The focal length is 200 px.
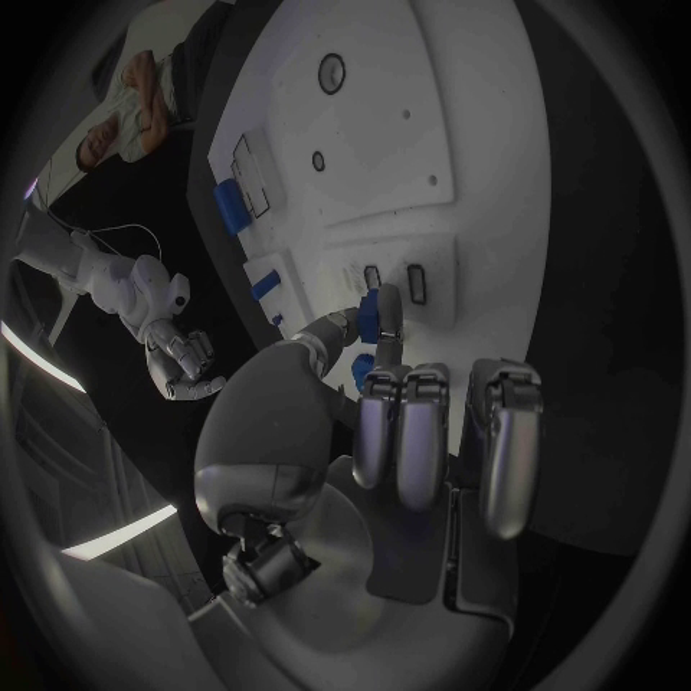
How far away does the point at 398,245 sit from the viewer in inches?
4.52

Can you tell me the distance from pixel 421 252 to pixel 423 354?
3.05 inches

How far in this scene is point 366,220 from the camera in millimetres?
128

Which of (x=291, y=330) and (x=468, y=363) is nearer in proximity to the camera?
(x=468, y=363)

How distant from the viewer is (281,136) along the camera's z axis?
12.6 centimetres

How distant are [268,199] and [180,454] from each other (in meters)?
1.549

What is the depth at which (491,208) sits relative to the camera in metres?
0.073

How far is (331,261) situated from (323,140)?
0.080 metres

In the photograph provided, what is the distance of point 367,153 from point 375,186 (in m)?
0.017

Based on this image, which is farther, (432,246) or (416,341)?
(416,341)

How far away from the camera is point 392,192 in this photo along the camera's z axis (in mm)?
98

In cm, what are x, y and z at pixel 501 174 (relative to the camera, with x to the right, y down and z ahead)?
(7.3, -6.6, 6.2)

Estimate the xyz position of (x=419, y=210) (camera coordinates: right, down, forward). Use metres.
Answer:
(0.042, -0.065, 0.101)

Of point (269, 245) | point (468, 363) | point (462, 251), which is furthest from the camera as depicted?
point (269, 245)

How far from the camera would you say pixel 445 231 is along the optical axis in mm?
97

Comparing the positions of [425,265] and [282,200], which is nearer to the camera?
[425,265]

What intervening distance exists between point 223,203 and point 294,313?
0.153m

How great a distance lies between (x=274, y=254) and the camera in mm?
212

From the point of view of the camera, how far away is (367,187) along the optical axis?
4.14 inches

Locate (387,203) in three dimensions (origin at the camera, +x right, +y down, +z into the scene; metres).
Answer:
(0.023, -0.069, 0.103)

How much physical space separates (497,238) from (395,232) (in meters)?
0.064

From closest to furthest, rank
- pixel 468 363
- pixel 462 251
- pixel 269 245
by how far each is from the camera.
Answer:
pixel 462 251
pixel 468 363
pixel 269 245

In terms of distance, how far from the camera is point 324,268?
178mm
